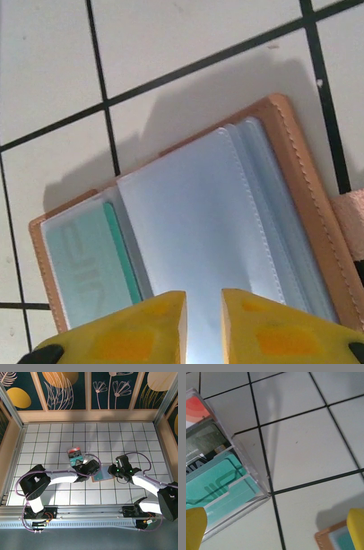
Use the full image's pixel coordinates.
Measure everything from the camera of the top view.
Question: How much greater is the camera distance to point 181,193 than to point 325,176?
Answer: 2.6 centimeters

Question: How much greater is the camera distance to the teal card at 88,263 than to point 297,166?
Answer: 5.7 centimeters

Question: How much greater is the camera distance to point 153,30 than to point 284,71?
Answer: 3.1 centimeters

Question: What's the camera depth reading for point 135,220?
Answer: 15.6 centimeters

Question: I want to know how far point 162,160 is from the camera.
Answer: 14.9 centimeters

